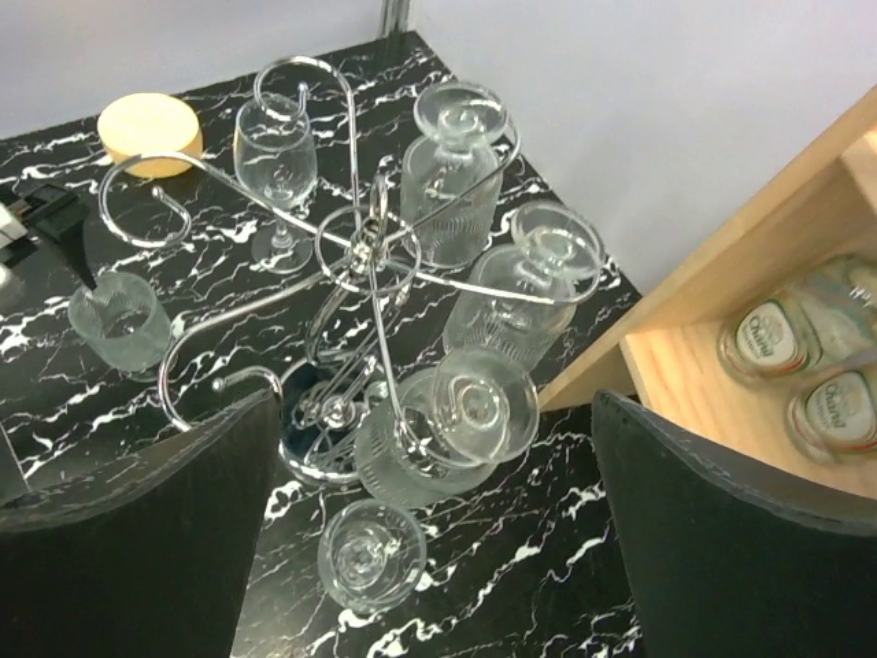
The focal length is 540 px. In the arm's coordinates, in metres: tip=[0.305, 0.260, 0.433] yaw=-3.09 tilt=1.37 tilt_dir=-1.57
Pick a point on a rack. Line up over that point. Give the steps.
Rack: at (814, 213)
Where the gripper would land: (363, 541)
Gap right in the picture ≈ 0.229 m
Gap up in the picture ≈ 0.148 m
Picture right, in the arm's axes = (cos(yaw), sin(yaw)) = (cos(-3.09), sin(-3.09)) = (-0.999, -0.052)
Picture up, in the arm's axes = (-sin(yaw), cos(yaw)) = (0.052, -0.999)
Move = gap right * picture right + gap up * picture up = 0.229 * (-0.999, -0.052) + 0.148 * (0.052, -0.999) = (-0.221, -0.160) m
Goal = tip + move = (0.305, 0.260) + (-0.221, -0.160) = (0.084, 0.100) m
Length of the move = sqrt((-0.221)^2 + (-0.160)^2) = 0.273 m
Already lined up (within 0.02 m)? 0.273 >= 0.02, so no
